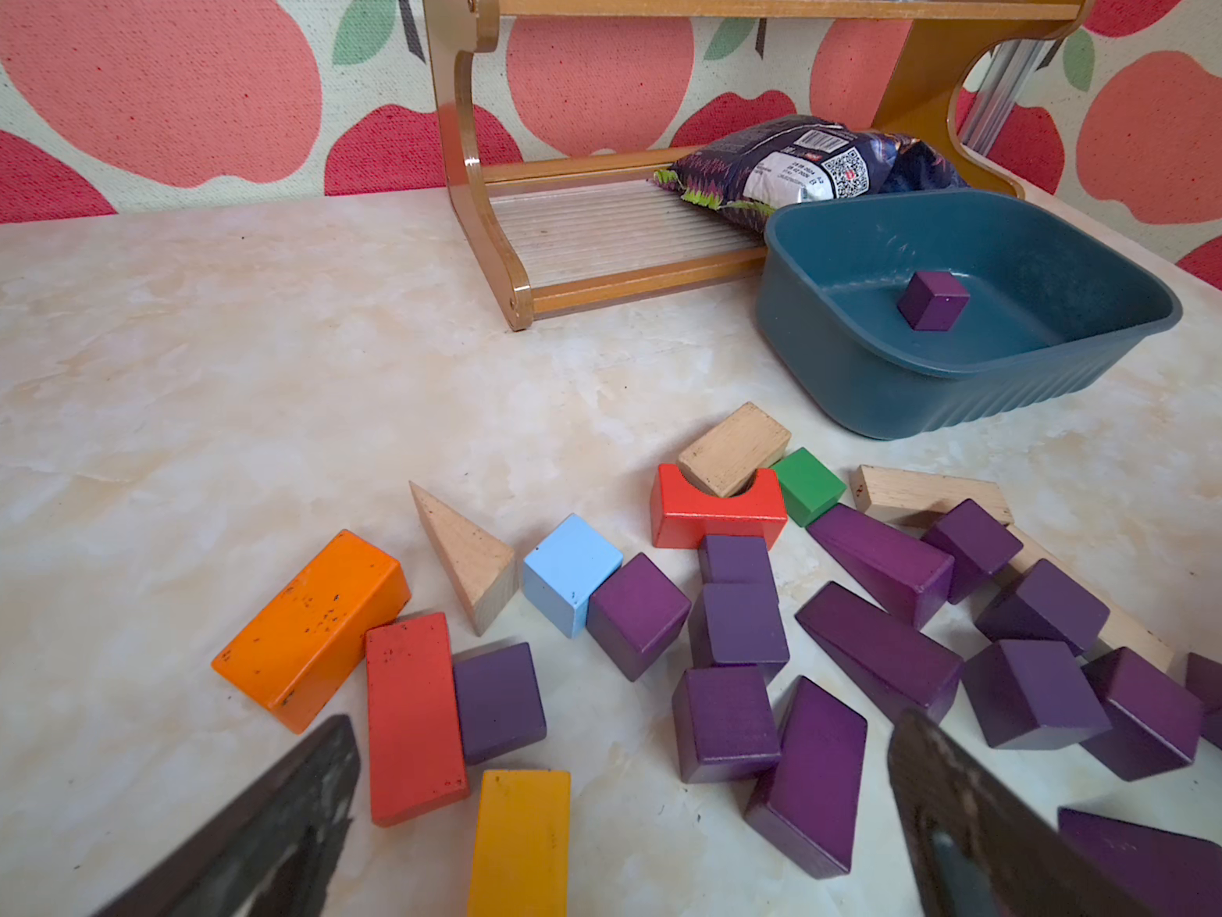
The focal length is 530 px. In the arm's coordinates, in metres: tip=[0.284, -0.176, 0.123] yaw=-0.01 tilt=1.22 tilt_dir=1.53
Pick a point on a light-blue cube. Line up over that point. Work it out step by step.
Light-blue cube: at (571, 560)
Spot straight below the gripper: (584, 839)
Offset right in the image ~ -0.010 m
Offset up in the image ~ 0.082 m
Image right, in the arm's axes = (cos(yaw), sin(yaw)) = (cos(-0.01), sin(-0.01)) = (1.000, -0.010)
Image up, in the arm's axes = (-sin(yaw), cos(yaw)) = (0.010, 1.000)
Move = offset right * image right + offset up * image up = -0.010 * (1.000, -0.010) + 0.082 * (0.010, 1.000) = (-0.009, 0.082) m
Target = tip + move = (0.284, -0.176) + (-0.009, 0.082) = (0.275, -0.094) m
Length of the move = sqrt((-0.009)**2 + 0.082**2) = 0.082 m
Lined up before moving (within 0.02 m)? 0.082 >= 0.02, so no
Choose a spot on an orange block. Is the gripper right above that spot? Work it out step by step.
Orange block: at (301, 645)
Spot straight below the gripper: (584, 839)
Offset right in the image ~ -0.100 m
Offset up in the image ~ 0.046 m
Image right, in the arm's axes = (cos(yaw), sin(yaw)) = (cos(-0.01), sin(-0.01)) = (1.000, -0.010)
Image up, in the arm's axes = (-sin(yaw), cos(yaw)) = (0.010, 1.000)
Move = offset right * image right + offset up * image up = -0.100 * (1.000, -0.010) + 0.046 * (0.010, 1.000) = (-0.100, 0.047) m
Target = tip + move = (0.284, -0.176) + (-0.100, 0.047) = (0.184, -0.129) m
Length of the move = sqrt((-0.100)**2 + 0.047**2) = 0.110 m
Lined up (within 0.02 m)? 0.110 >= 0.02, so no
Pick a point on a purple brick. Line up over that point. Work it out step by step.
Purple brick: at (806, 797)
Spot straight below the gripper: (584, 839)
Offset right in the image ~ 0.072 m
Offset up in the image ~ 0.009 m
Image right, in the arm's axes = (cos(yaw), sin(yaw)) = (cos(-0.01), sin(-0.01)) = (1.000, -0.010)
Image up, in the arm's axes = (-sin(yaw), cos(yaw)) = (0.010, 1.000)
Move = offset right * image right + offset up * image up = 0.072 * (1.000, -0.010) + 0.009 * (0.010, 1.000) = (0.072, 0.008) m
Target = tip + move = (0.284, -0.176) + (0.072, 0.008) = (0.356, -0.168) m
Length of the move = sqrt(0.072**2 + 0.008**2) = 0.072 m
Lined up before moving (within 0.02 m)? 0.072 >= 0.02, so no
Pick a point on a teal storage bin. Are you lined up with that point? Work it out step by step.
Teal storage bin: at (1066, 303)
Spot straight below the gripper: (584, 839)
Offset right in the image ~ 0.318 m
Offset up in the image ~ 0.282 m
Image right, in the arm's axes = (cos(yaw), sin(yaw)) = (cos(-0.01), sin(-0.01)) = (1.000, -0.010)
Image up, in the arm's axes = (-sin(yaw), cos(yaw)) = (0.010, 1.000)
Move = offset right * image right + offset up * image up = 0.318 * (1.000, -0.010) + 0.282 * (0.010, 1.000) = (0.321, 0.279) m
Target = tip + move = (0.284, -0.176) + (0.321, 0.279) = (0.605, 0.103) m
Length of the move = sqrt(0.321**2 + 0.279**2) = 0.425 m
Lined up (within 0.02 m)? 0.425 >= 0.02, so no
